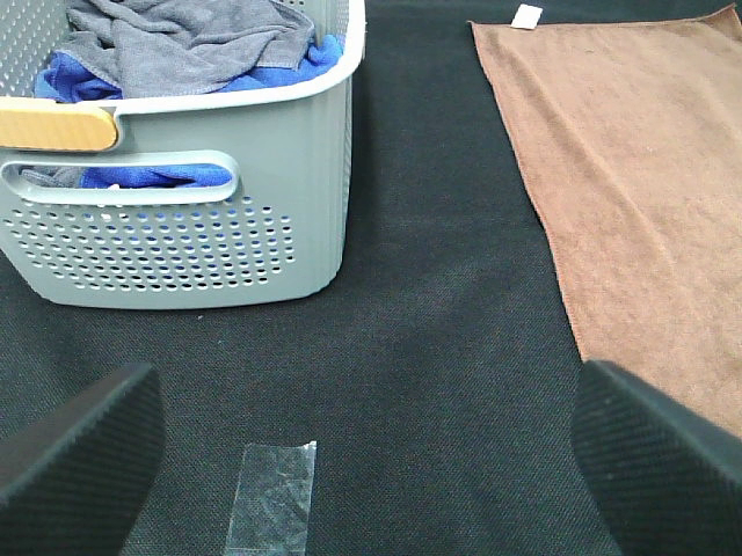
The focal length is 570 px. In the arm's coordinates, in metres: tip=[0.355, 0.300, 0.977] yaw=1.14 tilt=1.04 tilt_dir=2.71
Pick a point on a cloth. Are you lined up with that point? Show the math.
Cloth: at (632, 232)
Where the gripper would land if lowered vertically: below the image
Offset right in the image ≈ 0.228 m
Offset up in the image ≈ 0.263 m
Image right, in the arm's axes = (cos(yaw), sin(yaw)) = (cos(1.14), sin(1.14)) = (0.418, 0.909)
Image up, in the arm's axes = (-sin(yaw), cos(yaw)) = (-0.909, 0.418)
Move = offset right × image right + offset up × image up = 0.228 × (0.418, 0.909) + 0.263 × (-0.909, 0.418) = (-0.144, 0.317) m
New position = tip + move = (0.355, 0.300) + (-0.144, 0.317) = (0.211, 0.617) m
Distance to move = √((-0.144)² + 0.317²) = 0.348 m
Lined up (within 0.02 m)? 0.348 ≥ 0.02, so no
